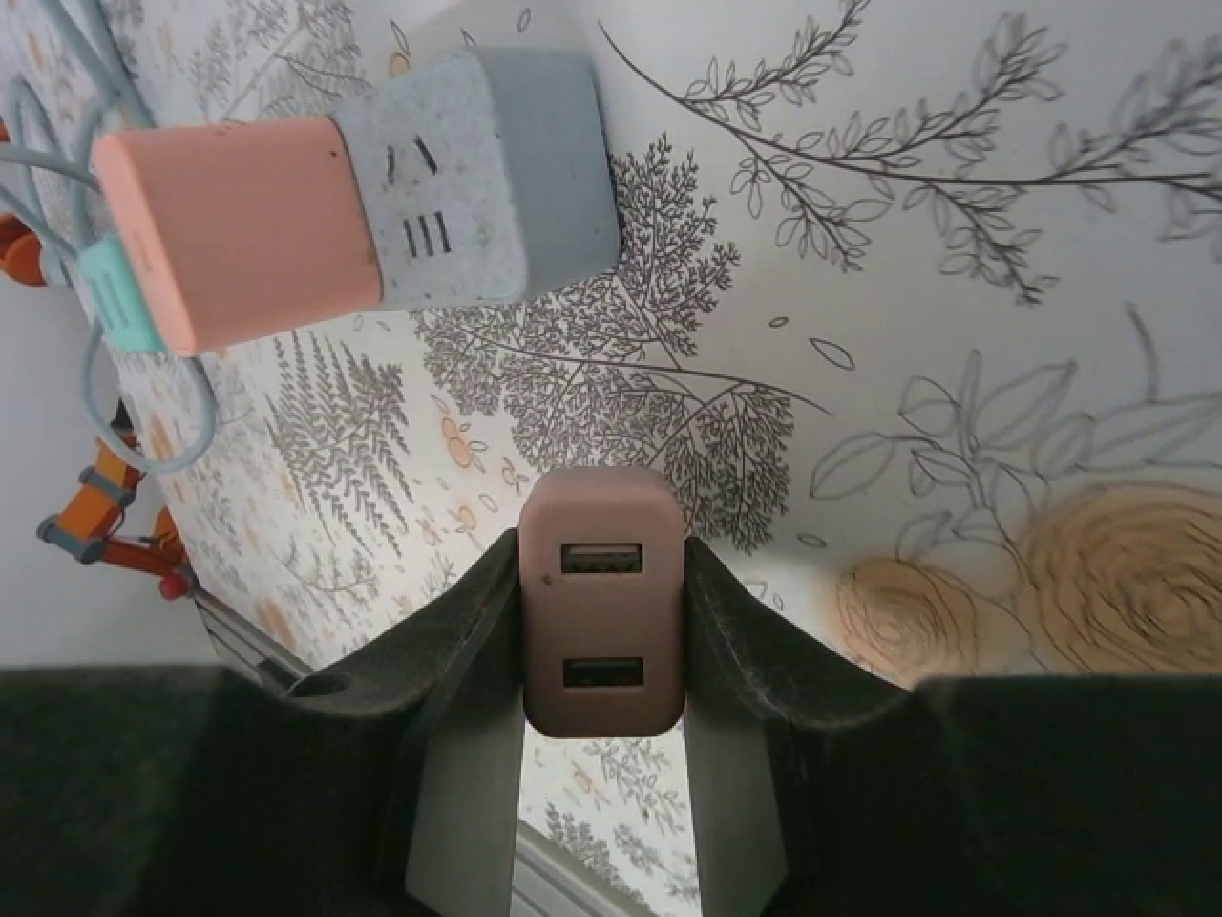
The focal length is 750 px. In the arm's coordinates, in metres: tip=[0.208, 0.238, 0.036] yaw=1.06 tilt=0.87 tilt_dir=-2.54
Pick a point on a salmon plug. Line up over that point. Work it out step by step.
Salmon plug: at (239, 230)
Where the gripper would land: (689, 505)
Offset right in the image ≈ -0.069 m
Offset up in the image ≈ 0.056 m
Image right, in the arm's axes = (cos(yaw), sin(yaw)) = (cos(1.06), sin(1.06)) = (0.489, 0.872)
Image up, in the arm's axes = (-sin(yaw), cos(yaw)) = (-0.872, 0.489)
Move = offset right × image right + offset up × image up = -0.069 × (0.489, 0.872) + 0.056 × (-0.872, 0.489) = (-0.083, -0.033) m
Goal = tip + move = (0.208, 0.238) + (-0.083, -0.033) = (0.125, 0.205) m
Distance to move = √((-0.083)² + (-0.033)²) = 0.089 m
Lined up before moving (within 0.02 m)? 0.089 ≥ 0.02, so no
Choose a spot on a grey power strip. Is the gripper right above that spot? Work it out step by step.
Grey power strip: at (501, 172)
Where the gripper would land: (689, 505)
Offset right in the image ≈ -0.022 m
Offset up in the image ≈ 0.069 m
Image right, in the arm's axes = (cos(yaw), sin(yaw)) = (cos(1.06), sin(1.06)) = (0.489, 0.872)
Image up, in the arm's axes = (-sin(yaw), cos(yaw)) = (-0.872, 0.489)
Move = offset right × image right + offset up × image up = -0.022 × (0.489, 0.872) + 0.069 × (-0.872, 0.489) = (-0.071, 0.015) m
Goal = tip + move = (0.208, 0.238) + (-0.071, 0.015) = (0.137, 0.253) m
Distance to move = √((-0.071)² + 0.015²) = 0.073 m
Lined up (within 0.02 m)? 0.073 ≥ 0.02, so no
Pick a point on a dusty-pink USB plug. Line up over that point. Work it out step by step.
Dusty-pink USB plug: at (600, 627)
Where the gripper would land: (689, 505)
Offset right in the image ≈ 0.021 m (as if seen from straight overhead; perspective puts the point's pixel left of the landing spot)
Offset up in the image ≈ 0.007 m (as if seen from straight overhead; perspective puts the point's pixel below the landing spot)
Image right, in the arm's axes = (cos(yaw), sin(yaw)) = (cos(1.06), sin(1.06)) = (0.489, 0.872)
Image up, in the arm's axes = (-sin(yaw), cos(yaw)) = (-0.872, 0.489)
Move = offset right × image right + offset up × image up = 0.021 × (0.489, 0.872) + 0.007 × (-0.872, 0.489) = (0.004, 0.022) m
Goal = tip + move = (0.208, 0.238) + (0.004, 0.022) = (0.212, 0.260) m
Distance to move = √(0.004² + 0.022²) = 0.022 m
Lined up before moving (within 0.02 m)? 0.022 ≥ 0.02, so no
